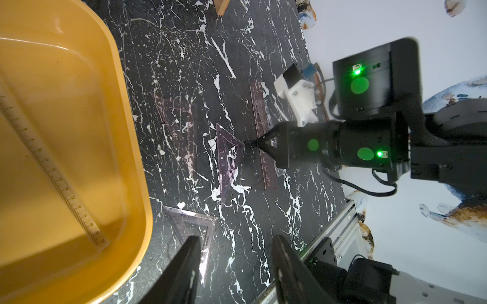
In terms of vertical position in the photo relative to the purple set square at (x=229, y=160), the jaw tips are further down.
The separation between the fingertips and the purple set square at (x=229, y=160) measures 202 millimetres.
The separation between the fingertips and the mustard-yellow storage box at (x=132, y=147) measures 124 millimetres.
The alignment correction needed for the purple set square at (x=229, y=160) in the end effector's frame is 15 millimetres left and 62 millimetres down.
